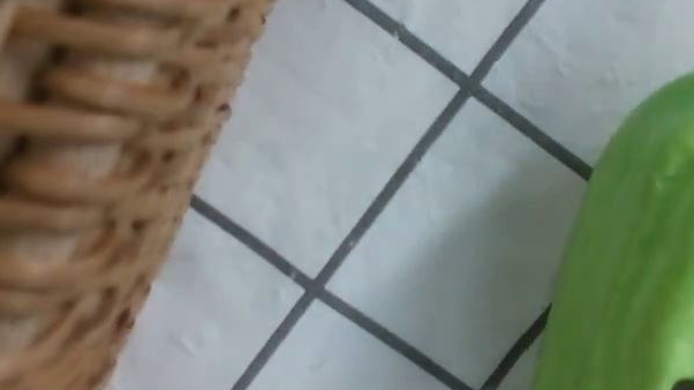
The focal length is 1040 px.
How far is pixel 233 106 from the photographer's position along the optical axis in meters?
0.19

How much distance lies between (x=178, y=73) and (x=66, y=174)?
0.01m

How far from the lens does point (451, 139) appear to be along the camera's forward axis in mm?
193

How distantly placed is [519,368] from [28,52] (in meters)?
0.15

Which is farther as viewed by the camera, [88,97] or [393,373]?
[393,373]

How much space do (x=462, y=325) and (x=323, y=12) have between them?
2.59 inches

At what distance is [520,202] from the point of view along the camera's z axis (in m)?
0.20

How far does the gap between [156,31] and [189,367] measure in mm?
132

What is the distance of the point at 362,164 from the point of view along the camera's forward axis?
0.19 metres

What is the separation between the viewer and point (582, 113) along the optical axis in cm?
19.2

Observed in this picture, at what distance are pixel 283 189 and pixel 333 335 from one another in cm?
3.1

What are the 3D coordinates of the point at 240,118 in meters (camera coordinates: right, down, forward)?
(-0.020, -0.014, 0.191)

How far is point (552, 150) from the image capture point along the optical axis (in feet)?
0.64

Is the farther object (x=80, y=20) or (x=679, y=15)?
(x=679, y=15)

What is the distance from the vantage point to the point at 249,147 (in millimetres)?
193

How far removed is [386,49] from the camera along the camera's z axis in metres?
0.19

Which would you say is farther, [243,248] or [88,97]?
[243,248]

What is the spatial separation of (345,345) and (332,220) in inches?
1.00

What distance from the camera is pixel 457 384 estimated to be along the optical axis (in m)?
0.20

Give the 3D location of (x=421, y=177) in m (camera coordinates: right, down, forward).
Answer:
(0.014, -0.003, 0.195)

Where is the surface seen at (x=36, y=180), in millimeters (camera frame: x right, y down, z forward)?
(-24, -1, 79)
